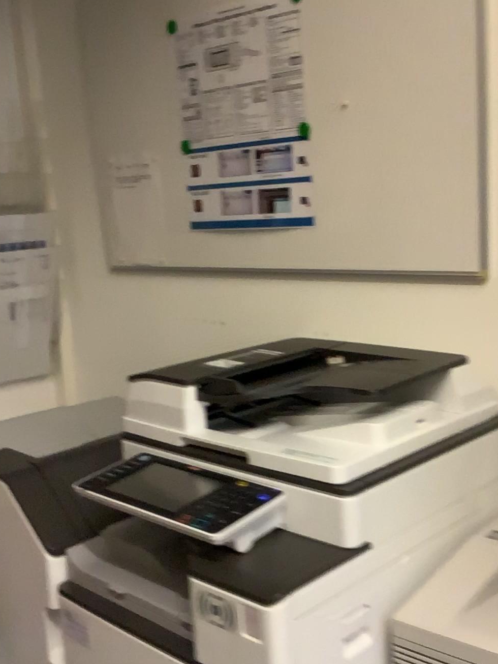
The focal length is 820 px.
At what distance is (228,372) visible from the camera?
1574mm

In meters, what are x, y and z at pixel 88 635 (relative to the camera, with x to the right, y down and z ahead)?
(-0.29, 0.54, 1.47)

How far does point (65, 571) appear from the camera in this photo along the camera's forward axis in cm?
153

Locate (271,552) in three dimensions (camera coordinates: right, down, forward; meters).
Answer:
(0.03, 0.33, 1.21)

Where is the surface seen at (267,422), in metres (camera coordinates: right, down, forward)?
(0.03, 0.17, 1.49)

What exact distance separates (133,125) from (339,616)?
4.81 ft

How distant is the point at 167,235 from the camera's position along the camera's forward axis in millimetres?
2156

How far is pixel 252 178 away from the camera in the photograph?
6.27ft

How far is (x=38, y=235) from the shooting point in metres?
2.48

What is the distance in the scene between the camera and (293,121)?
5.91ft

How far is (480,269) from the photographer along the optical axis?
156cm

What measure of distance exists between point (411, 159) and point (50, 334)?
1.36 metres

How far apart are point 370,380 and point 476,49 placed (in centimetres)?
64

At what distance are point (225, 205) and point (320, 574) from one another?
3.48 feet

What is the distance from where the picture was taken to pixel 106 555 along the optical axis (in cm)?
150

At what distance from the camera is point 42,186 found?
2.50 m

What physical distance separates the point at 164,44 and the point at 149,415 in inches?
39.9

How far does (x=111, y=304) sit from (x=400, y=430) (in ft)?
4.12
